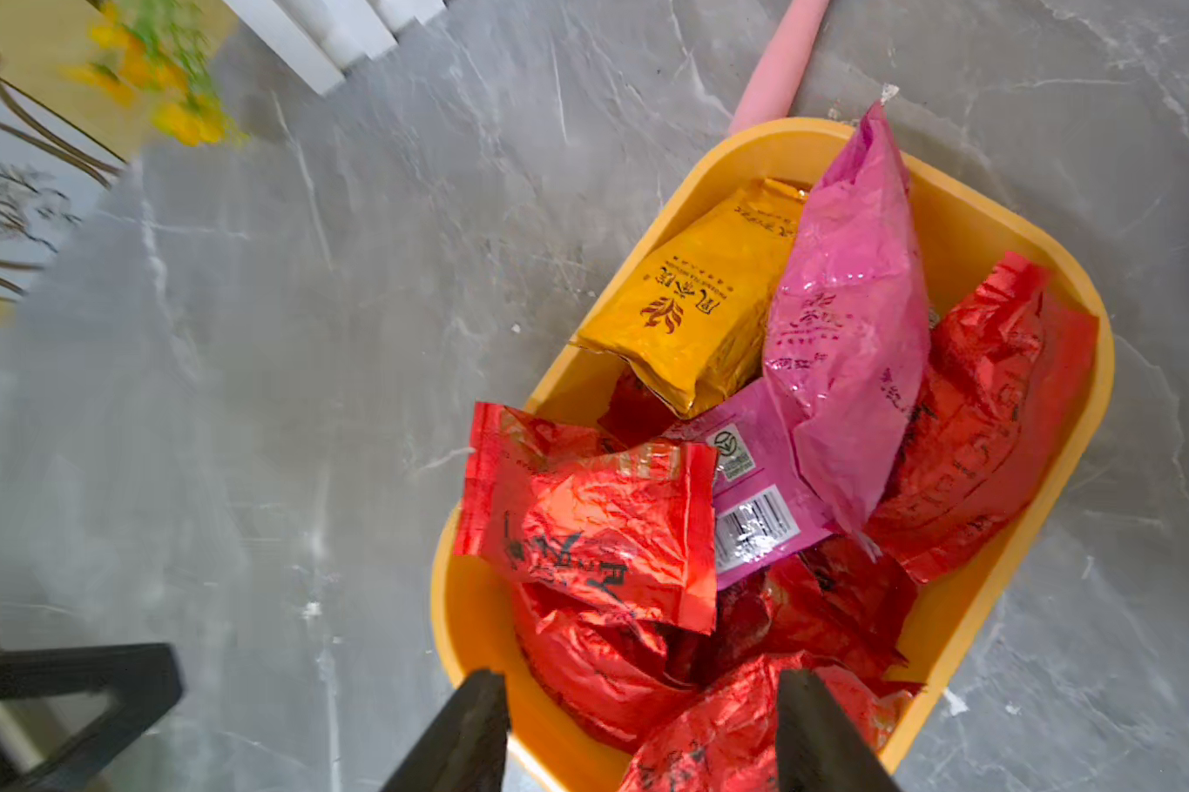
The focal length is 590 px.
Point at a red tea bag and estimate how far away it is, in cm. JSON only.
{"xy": [583, 517], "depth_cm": 18.6}
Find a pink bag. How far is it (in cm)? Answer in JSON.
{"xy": [850, 306], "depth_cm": 16.3}
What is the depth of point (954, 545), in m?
0.195
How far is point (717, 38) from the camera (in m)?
0.320
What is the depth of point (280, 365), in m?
0.319
